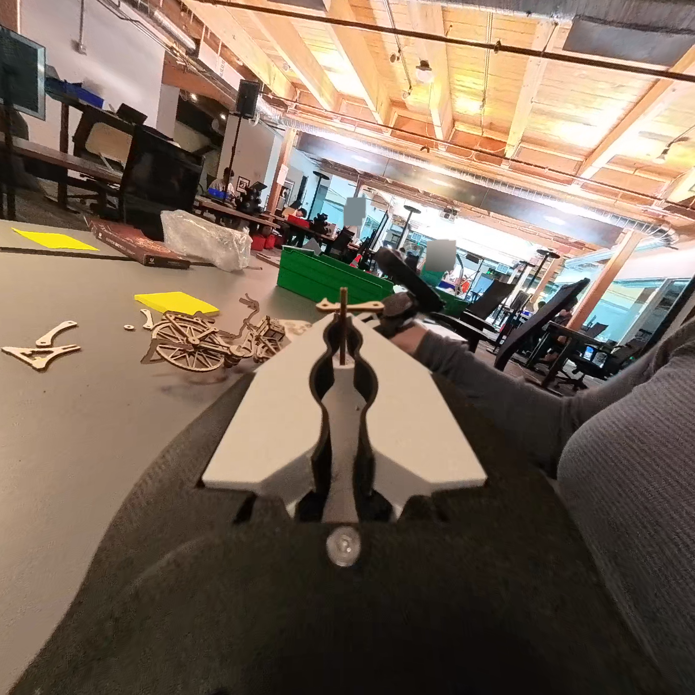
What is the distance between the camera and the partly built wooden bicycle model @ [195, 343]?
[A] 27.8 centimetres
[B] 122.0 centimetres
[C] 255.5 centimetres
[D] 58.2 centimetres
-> A
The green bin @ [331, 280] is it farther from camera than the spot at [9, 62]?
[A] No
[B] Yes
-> A
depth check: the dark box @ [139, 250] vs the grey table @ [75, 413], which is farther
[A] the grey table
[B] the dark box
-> B
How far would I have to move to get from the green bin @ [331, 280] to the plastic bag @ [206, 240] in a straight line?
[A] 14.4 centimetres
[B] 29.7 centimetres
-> B
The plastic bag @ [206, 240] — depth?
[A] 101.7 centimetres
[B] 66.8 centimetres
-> B
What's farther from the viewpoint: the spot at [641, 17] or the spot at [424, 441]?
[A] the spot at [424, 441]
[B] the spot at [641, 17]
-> B
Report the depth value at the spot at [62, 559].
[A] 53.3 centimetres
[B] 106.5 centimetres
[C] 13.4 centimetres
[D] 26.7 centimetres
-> C
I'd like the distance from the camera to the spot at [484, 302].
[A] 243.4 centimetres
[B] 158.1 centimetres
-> A
